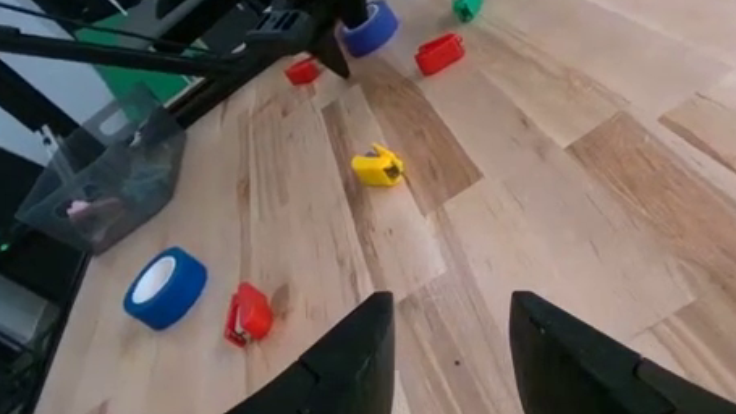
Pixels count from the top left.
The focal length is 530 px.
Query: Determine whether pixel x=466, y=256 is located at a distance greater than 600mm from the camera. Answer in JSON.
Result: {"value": false}
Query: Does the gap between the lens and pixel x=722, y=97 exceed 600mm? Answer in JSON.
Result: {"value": false}
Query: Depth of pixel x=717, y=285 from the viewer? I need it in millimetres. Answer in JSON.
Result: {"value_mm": 187}
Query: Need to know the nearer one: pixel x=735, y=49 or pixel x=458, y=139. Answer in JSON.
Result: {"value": "pixel x=735, y=49"}
